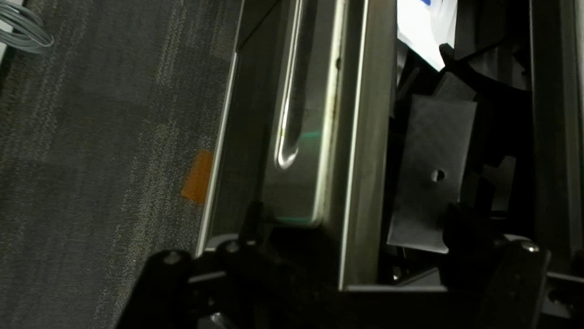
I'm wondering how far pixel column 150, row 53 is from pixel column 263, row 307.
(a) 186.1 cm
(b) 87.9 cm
(b)
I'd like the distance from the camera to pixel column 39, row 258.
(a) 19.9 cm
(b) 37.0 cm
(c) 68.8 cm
(c)
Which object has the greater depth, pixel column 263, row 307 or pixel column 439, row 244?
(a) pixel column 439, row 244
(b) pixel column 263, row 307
(a)
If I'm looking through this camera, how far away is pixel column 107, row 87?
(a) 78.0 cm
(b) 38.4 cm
(a)
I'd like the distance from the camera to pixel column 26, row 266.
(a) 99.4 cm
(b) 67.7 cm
(b)
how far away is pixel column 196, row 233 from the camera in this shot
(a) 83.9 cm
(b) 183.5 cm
(a)
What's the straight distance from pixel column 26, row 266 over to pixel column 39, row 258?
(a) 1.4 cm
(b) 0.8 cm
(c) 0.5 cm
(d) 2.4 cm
(d)
